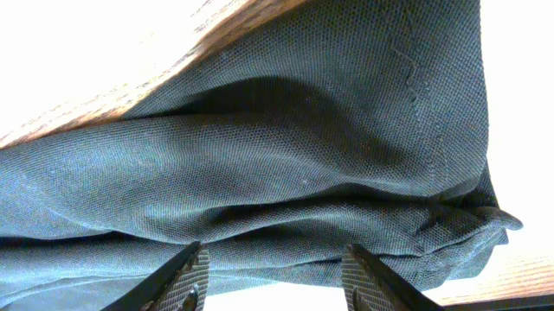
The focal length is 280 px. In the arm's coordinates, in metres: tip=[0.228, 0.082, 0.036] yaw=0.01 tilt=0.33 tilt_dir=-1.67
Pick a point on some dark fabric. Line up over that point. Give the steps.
Dark fabric: pixel (300, 151)
Going straight down, the gripper lands at: (276, 197)
Gap right in the picture ~ 0.008 m
Gap up in the picture ~ 0.024 m
Picture right, in the arm's axes = (cos(yaw), sin(yaw)) = (cos(0.01), sin(0.01)) = (1.000, 0.010)
Picture up, in the arm's axes = (-sin(yaw), cos(yaw)) = (-0.010, 1.000)
Move = gap right * picture right + gap up * picture up = 0.008 * (1.000, 0.010) + 0.024 * (-0.010, 1.000) = (0.008, 0.024) m
Target = tip + move = (0.228, 0.082) + (0.008, 0.024) = (0.236, 0.106) m
Length of the move = sqrt(0.008**2 + 0.024**2) = 0.025 m
Lined up already (within 0.02 m)? 0.025 >= 0.02, so no
